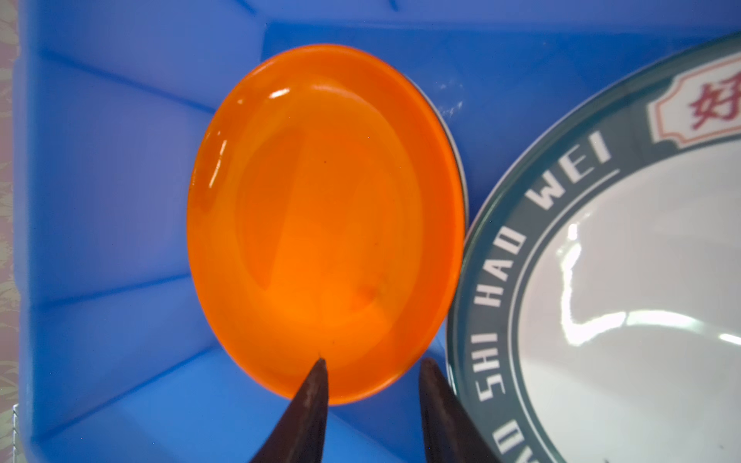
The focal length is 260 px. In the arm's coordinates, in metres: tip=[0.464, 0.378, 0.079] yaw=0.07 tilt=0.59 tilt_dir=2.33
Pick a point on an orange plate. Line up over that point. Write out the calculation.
Orange plate: pixel (325, 200)
Spot straight below the gripper: (386, 350)
Gap right in the picture ≈ -0.035 m
Gap up in the picture ≈ 0.062 m
Picture right, in the arm's axes = (cos(yaw), sin(yaw)) = (cos(0.07), sin(0.07)) = (0.998, 0.070)
Picture up, in the arm's axes = (-sin(yaw), cos(yaw)) = (-0.070, 0.998)
Move = gap right × picture right + gap up × picture up = -0.035 × (0.998, 0.070) + 0.062 × (-0.070, 0.998) = (-0.039, 0.059) m
New position = tip + move = (0.464, 0.378) + (-0.039, 0.059) = (0.425, 0.437) m
Length of the move = √((-0.039)² + 0.059²) = 0.071 m
Lined up before the move (within 0.02 m)? 0.071 ≥ 0.02, so no
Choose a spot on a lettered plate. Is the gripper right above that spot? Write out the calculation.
Lettered plate: pixel (595, 322)
Spot straight below the gripper: (386, 350)
Gap right in the picture ≈ 0.077 m
Gap up in the picture ≈ 0.016 m
Picture right, in the arm's axes = (cos(yaw), sin(yaw)) = (cos(0.07), sin(0.07)) = (0.998, 0.070)
Picture up, in the arm's axes = (-sin(yaw), cos(yaw)) = (-0.070, 0.998)
Move = gap right × picture right + gap up × picture up = 0.077 × (0.998, 0.070) + 0.016 × (-0.070, 0.998) = (0.076, 0.021) m
New position = tip + move = (0.464, 0.378) + (0.076, 0.021) = (0.540, 0.399) m
Length of the move = √(0.076² + 0.021²) = 0.079 m
Lined up (within 0.02 m)? 0.079 ≥ 0.02, so no
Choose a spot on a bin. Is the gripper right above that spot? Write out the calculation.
Bin: pixel (135, 389)
Spot straight below the gripper: (386, 350)
Gap right in the picture ≈ -0.146 m
Gap up in the picture ≈ -0.039 m
Picture right, in the arm's axes = (cos(yaw), sin(yaw)) = (cos(0.07), sin(0.07)) = (0.998, 0.070)
Picture up, in the arm's axes = (-sin(yaw), cos(yaw)) = (-0.070, 0.998)
Move = gap right × picture right + gap up × picture up = -0.146 × (0.998, 0.070) + (-0.039) × (-0.070, 0.998) = (-0.143, -0.049) m
New position = tip + move = (0.464, 0.378) + (-0.143, -0.049) = (0.321, 0.329) m
Length of the move = √((-0.143)² + (-0.049)²) = 0.151 m
Lined up (within 0.02 m)? 0.151 ≥ 0.02, so no
